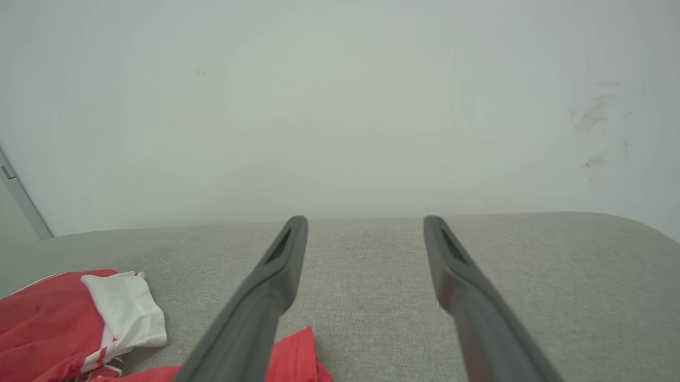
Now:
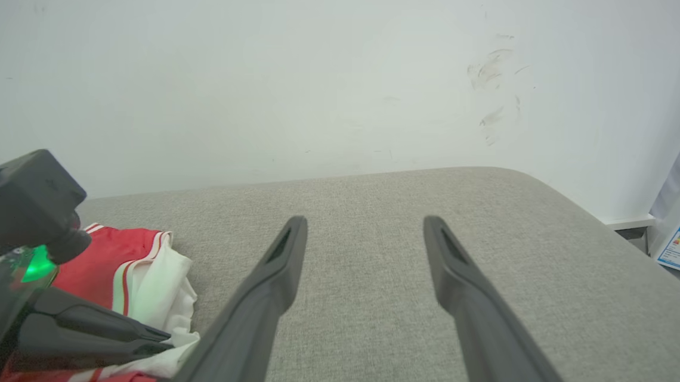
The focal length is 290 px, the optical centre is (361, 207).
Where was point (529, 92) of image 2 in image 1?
[638, 136]
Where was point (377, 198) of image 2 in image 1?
[487, 241]
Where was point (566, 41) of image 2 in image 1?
[678, 85]
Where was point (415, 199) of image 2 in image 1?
[526, 244]
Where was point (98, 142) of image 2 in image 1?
[234, 180]
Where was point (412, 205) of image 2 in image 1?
[525, 250]
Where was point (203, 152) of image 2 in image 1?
[314, 190]
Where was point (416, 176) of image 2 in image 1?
[521, 220]
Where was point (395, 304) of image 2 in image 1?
hidden
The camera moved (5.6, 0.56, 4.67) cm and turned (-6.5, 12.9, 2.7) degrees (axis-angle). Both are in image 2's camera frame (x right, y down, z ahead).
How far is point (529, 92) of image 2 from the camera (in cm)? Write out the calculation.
In image 1: (638, 136)
Lens distortion: too large to triangulate
Estimated depth: about 56.0 cm
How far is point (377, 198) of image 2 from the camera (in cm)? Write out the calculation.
In image 1: (487, 241)
Lens distortion: small
Corrected for the turn = (487, 241) rotated by (6.5, -12.9, -2.7) degrees = (415, 203)
Parallax in x = 415 - 377 = 38 px
Pixels from centre = 415 - 361 = 54 px
Depth = (focal length * move right - pixels from centre * move ahead) / parallax = (290 * 5.6 - 54 * 4.67) / 38 = (1624 - 252.18) / 38 = 1371.82 / 38 = 36.1 cm
